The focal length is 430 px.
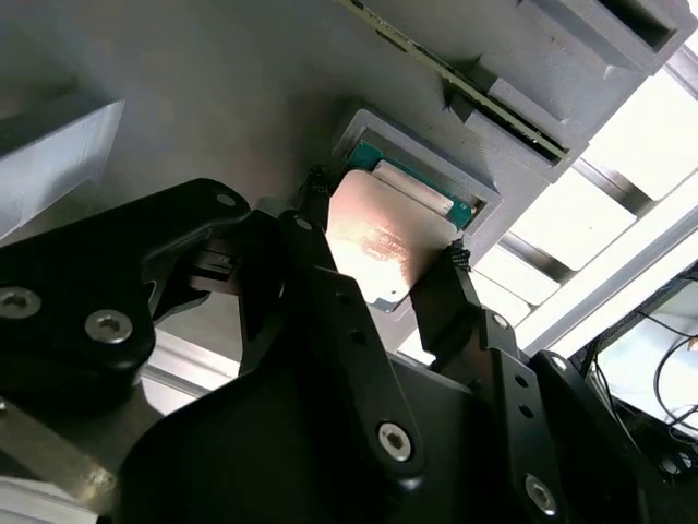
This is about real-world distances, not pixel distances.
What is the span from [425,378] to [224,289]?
0.053m

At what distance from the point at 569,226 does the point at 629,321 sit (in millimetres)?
1169

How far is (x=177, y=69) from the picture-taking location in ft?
0.451

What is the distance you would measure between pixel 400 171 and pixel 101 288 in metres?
0.094

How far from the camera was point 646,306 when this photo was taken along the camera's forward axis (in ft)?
3.586

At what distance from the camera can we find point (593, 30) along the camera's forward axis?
0.111m

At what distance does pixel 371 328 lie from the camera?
0.083 m

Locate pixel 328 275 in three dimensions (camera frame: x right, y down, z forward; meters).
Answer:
(-0.004, 0.003, 0.092)

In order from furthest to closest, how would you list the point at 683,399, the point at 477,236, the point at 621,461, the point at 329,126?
the point at 683,399 > the point at 477,236 > the point at 329,126 > the point at 621,461

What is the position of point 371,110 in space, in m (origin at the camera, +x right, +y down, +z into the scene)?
(0.008, -0.047, 0.135)

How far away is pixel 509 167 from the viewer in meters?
0.151

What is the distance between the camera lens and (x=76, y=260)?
0.072 m

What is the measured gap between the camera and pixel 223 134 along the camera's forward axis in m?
0.149

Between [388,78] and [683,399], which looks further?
[683,399]

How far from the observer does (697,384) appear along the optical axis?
125.9cm

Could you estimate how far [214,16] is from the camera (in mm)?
129

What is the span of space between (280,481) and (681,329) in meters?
1.409

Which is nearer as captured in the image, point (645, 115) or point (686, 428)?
point (645, 115)

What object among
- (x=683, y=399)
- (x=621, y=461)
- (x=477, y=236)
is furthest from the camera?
(x=683, y=399)

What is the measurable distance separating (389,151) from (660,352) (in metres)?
1.378

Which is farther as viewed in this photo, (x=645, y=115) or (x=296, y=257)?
(x=645, y=115)

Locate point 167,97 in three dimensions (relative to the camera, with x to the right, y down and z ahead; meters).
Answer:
(-0.060, -0.054, 0.142)

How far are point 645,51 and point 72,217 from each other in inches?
7.74
